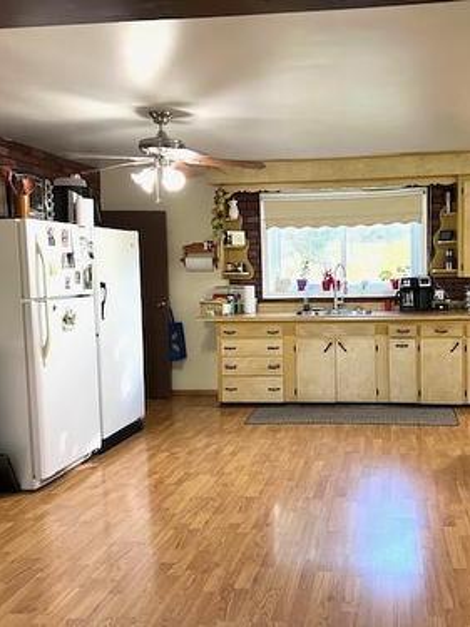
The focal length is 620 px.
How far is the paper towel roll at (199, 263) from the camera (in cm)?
605.5
